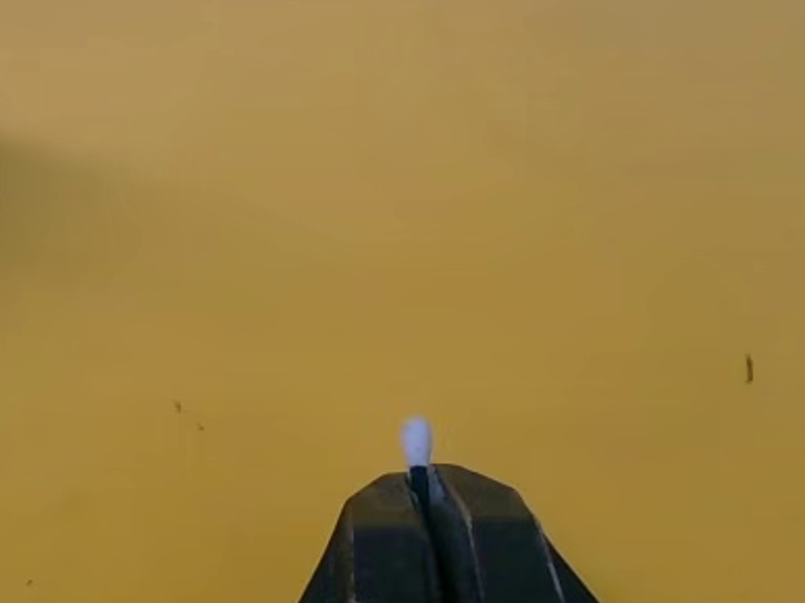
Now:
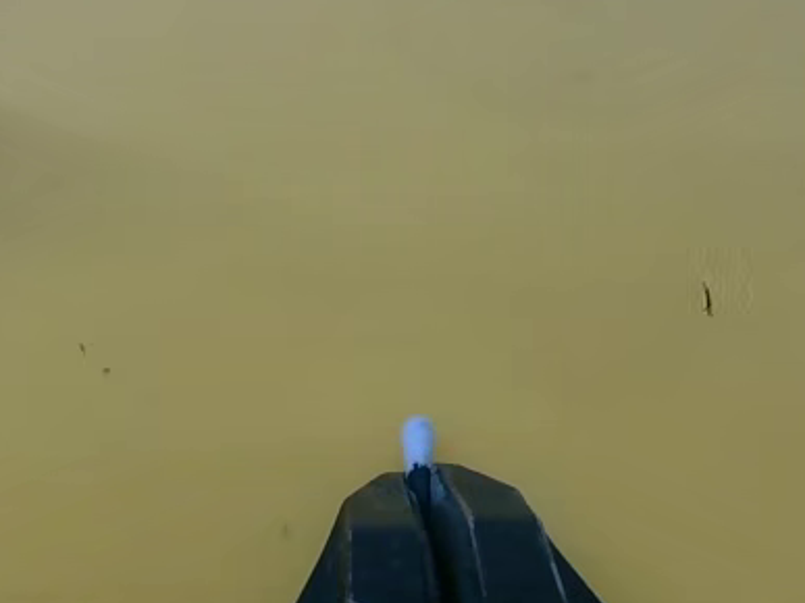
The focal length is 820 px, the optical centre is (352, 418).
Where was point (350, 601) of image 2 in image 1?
on the gripper
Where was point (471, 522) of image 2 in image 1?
on the gripper
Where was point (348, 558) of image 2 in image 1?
on the gripper
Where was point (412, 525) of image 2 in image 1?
on the gripper
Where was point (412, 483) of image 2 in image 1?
on the gripper
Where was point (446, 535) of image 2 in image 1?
on the gripper
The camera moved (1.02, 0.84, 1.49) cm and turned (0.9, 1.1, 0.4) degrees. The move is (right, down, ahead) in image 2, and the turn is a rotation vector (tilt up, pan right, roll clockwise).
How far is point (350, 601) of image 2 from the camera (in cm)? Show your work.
In image 1: it moves with the camera, so can't triangulate
Depth by eye ~ 6.9 cm
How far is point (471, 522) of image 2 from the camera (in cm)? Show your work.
In image 1: it moves with the camera, so can't triangulate
Depth by eye ~ 7.7 cm
